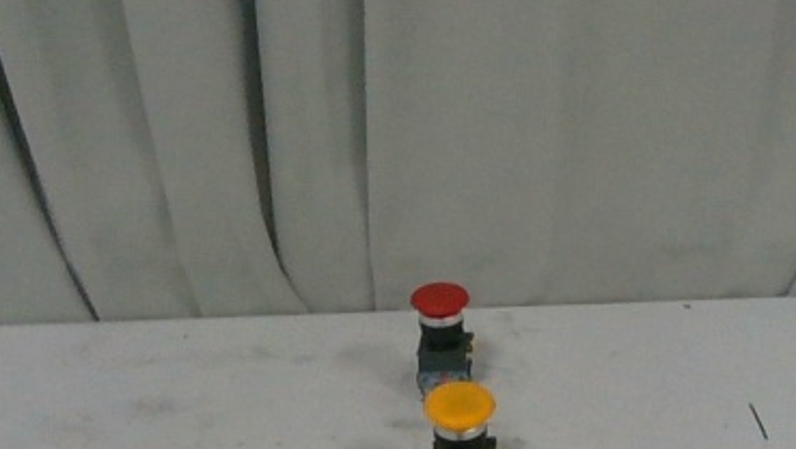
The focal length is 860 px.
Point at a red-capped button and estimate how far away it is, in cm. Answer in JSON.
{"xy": [438, 298], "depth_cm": 55.9}
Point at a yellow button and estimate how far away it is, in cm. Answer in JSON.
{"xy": [458, 406], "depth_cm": 46.1}
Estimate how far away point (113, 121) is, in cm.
59.2
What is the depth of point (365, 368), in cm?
62.8
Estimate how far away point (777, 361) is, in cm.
61.8
